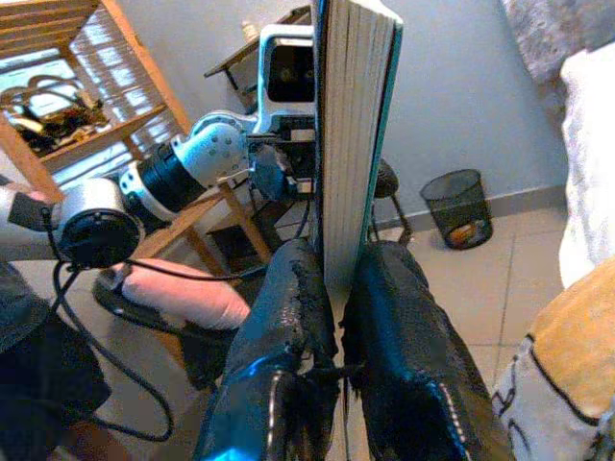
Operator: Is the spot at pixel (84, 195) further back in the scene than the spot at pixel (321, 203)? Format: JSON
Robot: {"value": true}
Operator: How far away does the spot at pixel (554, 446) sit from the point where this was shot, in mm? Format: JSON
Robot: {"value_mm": 308}
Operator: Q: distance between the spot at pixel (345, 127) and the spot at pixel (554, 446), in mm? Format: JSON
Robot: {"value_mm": 365}
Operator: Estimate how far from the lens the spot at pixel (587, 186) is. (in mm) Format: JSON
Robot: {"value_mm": 626}
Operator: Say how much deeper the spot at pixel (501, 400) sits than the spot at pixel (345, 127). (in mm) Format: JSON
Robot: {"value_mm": 344}
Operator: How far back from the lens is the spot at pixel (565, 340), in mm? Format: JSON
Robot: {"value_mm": 332}
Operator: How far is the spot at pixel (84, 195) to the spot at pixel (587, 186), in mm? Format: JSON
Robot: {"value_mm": 719}
